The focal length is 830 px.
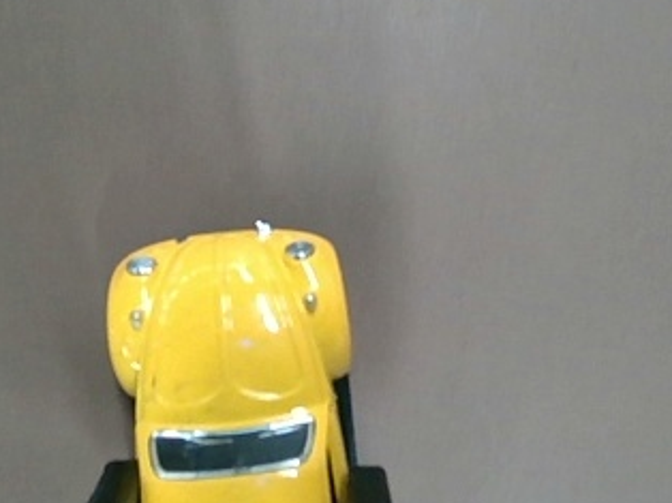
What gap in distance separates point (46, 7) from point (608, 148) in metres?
0.129

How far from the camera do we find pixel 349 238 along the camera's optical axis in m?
0.185

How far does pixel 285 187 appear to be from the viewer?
0.600ft

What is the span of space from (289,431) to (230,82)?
0.253 feet

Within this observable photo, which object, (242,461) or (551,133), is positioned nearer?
(242,461)

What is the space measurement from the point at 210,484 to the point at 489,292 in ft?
0.254

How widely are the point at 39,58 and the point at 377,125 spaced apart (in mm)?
75

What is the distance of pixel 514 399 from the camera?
191 millimetres

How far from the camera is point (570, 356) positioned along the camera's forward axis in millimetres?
192

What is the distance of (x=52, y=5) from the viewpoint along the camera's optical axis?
0.575ft

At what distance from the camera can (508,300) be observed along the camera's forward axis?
18.9 cm

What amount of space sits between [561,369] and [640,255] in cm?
3.2

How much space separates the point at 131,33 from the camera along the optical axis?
177mm

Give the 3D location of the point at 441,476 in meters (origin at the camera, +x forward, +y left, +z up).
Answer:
(0.191, -0.024, -0.051)

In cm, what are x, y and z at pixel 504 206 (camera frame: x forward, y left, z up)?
(18.8, -3.8, 1.0)

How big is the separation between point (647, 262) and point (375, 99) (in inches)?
2.85

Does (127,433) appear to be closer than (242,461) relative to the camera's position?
No

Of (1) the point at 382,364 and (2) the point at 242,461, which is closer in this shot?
(2) the point at 242,461

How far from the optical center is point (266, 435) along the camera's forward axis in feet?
0.487

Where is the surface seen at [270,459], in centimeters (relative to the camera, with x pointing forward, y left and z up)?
(14.8, 1.2, -3.7)

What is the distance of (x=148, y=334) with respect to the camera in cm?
15.4
